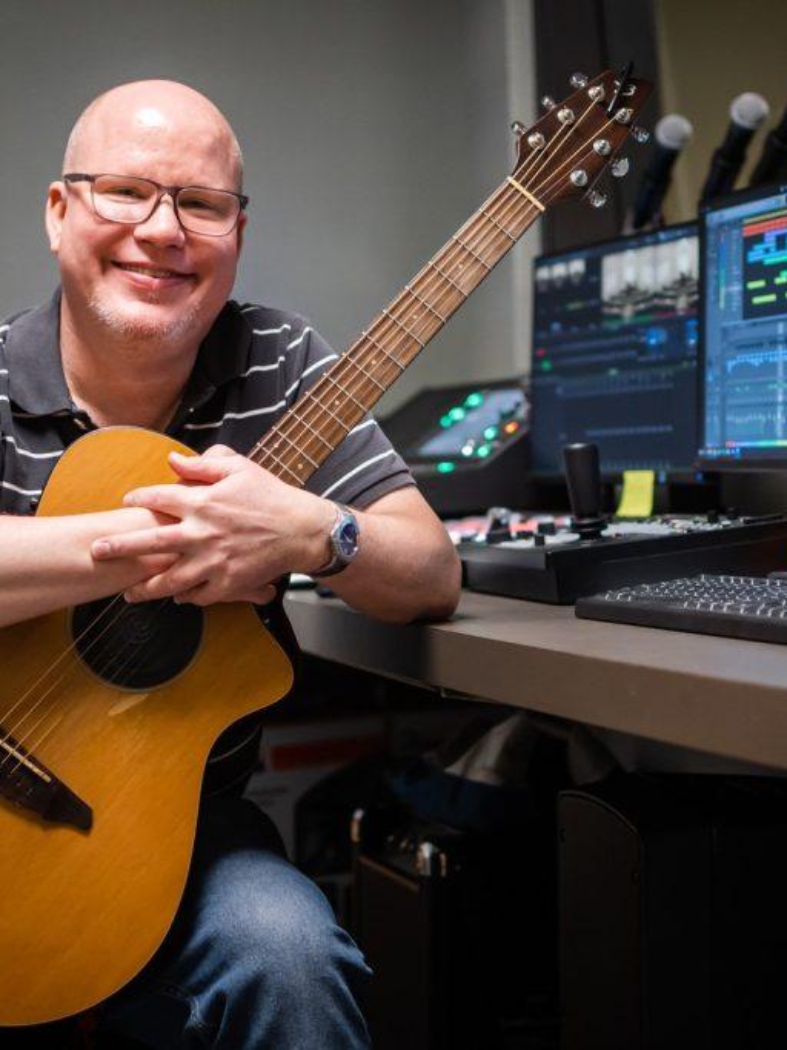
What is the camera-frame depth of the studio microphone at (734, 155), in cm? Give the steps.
Opposite edges: (747, 91), (707, 204)
Actual span across the line of sight ≈ 19.7 cm
Span in pixels = √((747 - 707)² + (204 - 91)²) = 120 px
Focal length ≈ 1320 px
Distance = focal length × actual span / span in pixels = 1320 × 19.7 / 120 = 216.7 cm
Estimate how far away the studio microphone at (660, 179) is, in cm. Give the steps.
Opposite edges: (679, 114), (634, 231)
Actual span across the line of sight ≈ 22.3 cm
Span in pixels = √((679 - 634)² + (231 - 114)²) = 125 px
Distance = focal length × actual span / span in pixels = 1320 × 22.3 / 125 = 235.5 cm
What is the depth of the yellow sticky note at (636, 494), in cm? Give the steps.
Opposite edges: (636, 470), (636, 518)
Actual span across the line of sight ≈ 7.7 cm
Span in pixels = 518 - 470 = 48 px
Distance = focal length × actual span / span in pixels = 1320 × 7.7 / 48 = 211.8 cm
